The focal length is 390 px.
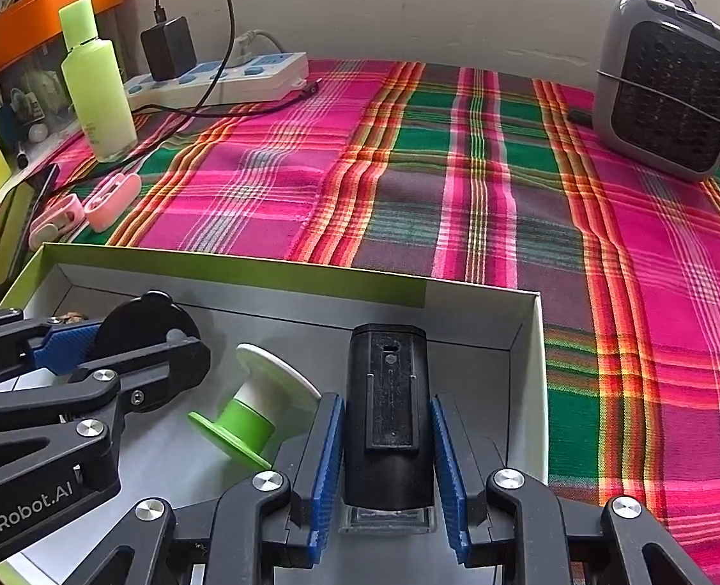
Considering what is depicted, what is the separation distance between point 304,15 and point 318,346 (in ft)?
1.526

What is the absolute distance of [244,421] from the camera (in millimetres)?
108

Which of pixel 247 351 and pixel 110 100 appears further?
pixel 110 100

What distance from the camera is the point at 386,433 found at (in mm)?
103

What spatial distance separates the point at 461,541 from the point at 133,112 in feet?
1.512

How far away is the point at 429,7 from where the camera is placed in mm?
375

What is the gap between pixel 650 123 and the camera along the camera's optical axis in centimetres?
20.5

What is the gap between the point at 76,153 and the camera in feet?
1.059

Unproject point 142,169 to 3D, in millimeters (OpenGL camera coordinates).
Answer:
(-170, 96, -262)

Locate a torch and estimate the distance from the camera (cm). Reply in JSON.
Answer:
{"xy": [388, 408], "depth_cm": 10.7}

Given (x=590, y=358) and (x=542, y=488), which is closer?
(x=542, y=488)

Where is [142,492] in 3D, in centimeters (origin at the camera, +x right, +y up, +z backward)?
(-8.2, -7.3, -11.6)

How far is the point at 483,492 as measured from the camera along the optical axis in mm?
71

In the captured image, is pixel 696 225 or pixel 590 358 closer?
pixel 590 358

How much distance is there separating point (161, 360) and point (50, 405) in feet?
0.189

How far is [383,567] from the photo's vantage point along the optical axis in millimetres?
98

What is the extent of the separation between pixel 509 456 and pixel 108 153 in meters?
0.366

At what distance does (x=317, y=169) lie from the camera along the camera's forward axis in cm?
22.6
